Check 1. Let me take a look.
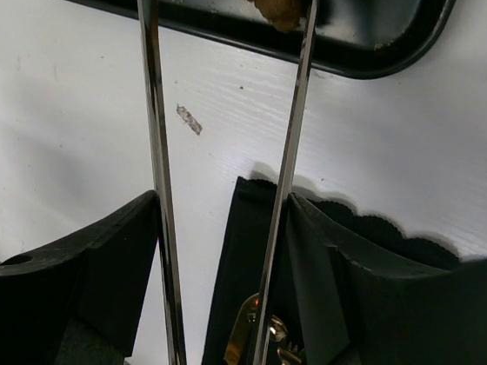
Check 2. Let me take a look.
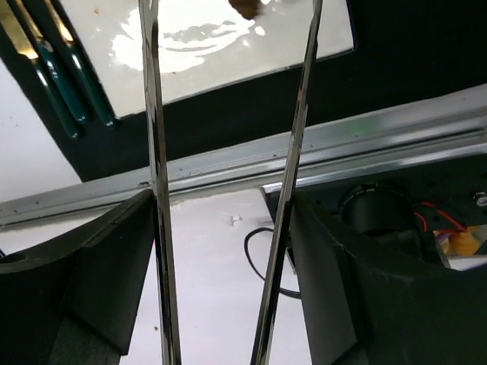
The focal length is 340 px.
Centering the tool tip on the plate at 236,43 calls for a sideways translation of 0.6cm to the right.
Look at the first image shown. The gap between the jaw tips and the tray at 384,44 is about 13.6cm.
